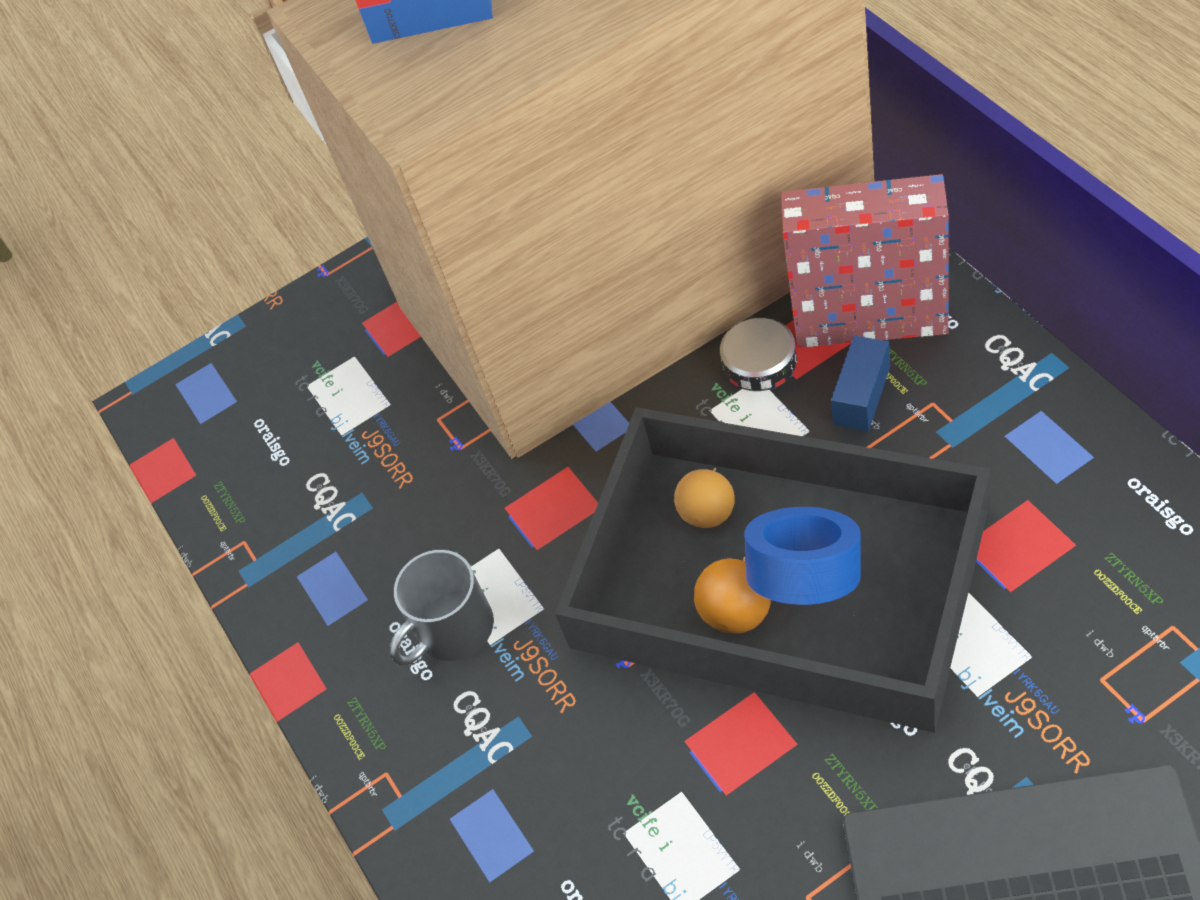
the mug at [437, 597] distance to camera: 1.66m
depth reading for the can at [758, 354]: 1.73m
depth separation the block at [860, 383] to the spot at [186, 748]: 0.66m
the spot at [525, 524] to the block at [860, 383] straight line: 0.40m
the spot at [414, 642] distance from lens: 1.64m
